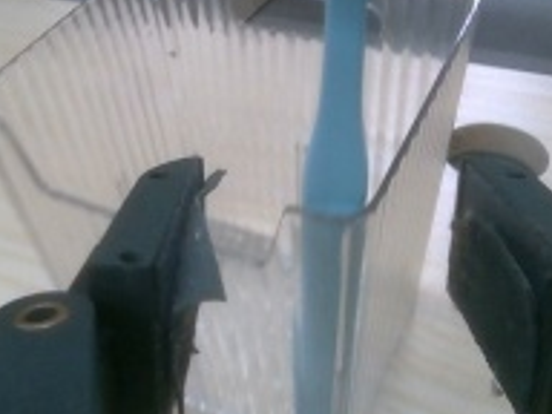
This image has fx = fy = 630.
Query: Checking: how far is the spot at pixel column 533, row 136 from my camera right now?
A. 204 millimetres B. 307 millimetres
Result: B. 307 millimetres
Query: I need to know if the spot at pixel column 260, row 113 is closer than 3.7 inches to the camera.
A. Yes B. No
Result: B. No
